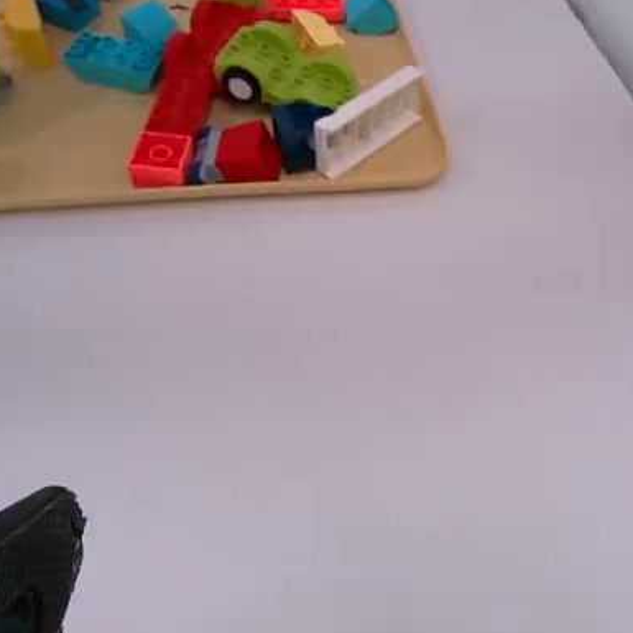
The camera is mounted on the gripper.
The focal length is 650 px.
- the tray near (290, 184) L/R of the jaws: Left
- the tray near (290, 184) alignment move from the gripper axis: Left by 2.5 inches / down by 1.9 inches
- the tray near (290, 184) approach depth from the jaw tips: 12.8 inches
